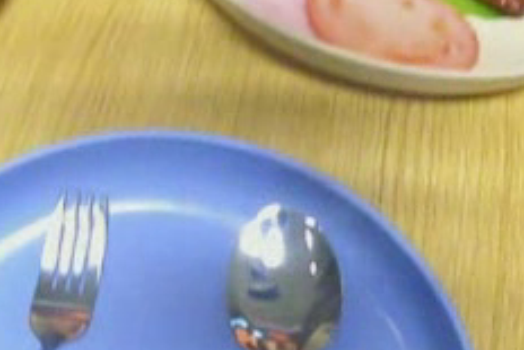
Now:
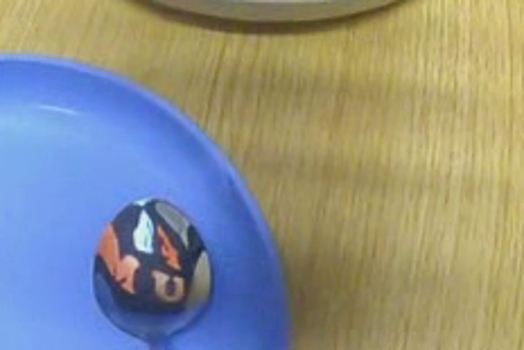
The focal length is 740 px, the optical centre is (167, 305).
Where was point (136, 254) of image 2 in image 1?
moved
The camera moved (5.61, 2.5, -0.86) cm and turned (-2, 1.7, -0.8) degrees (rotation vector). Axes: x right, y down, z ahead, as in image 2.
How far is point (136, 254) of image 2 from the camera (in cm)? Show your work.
Same point in image 1: it moved, so can't triangulate
Depth by eye ≈ 21.7 cm
